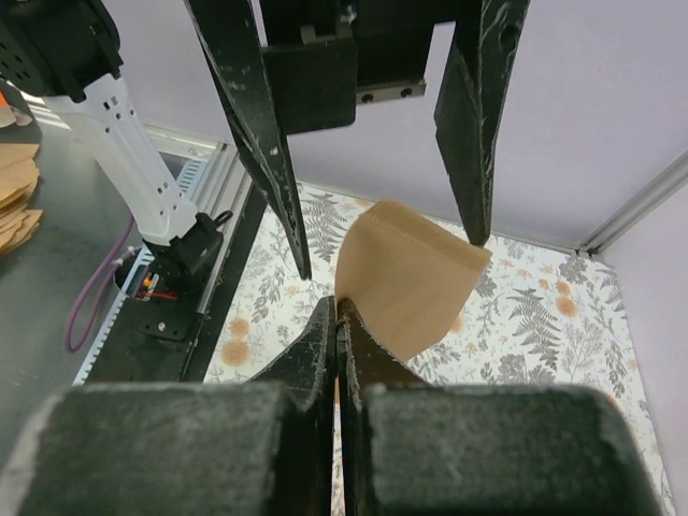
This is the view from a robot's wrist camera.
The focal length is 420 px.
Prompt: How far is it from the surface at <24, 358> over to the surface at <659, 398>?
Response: roughly 37.4 inches

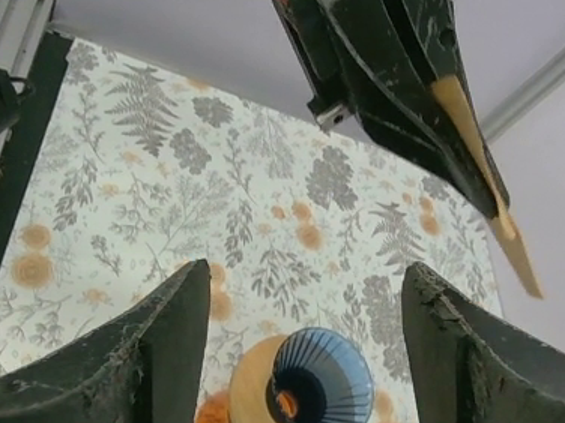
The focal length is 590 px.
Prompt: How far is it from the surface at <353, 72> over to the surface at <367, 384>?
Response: roughly 12.8 inches

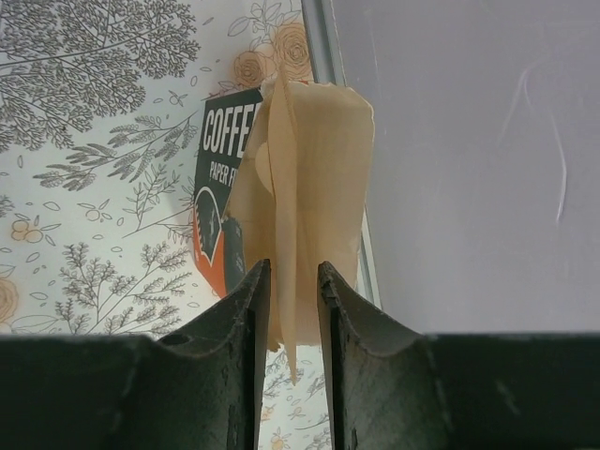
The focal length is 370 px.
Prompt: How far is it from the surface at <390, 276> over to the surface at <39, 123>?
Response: roughly 13.9 inches

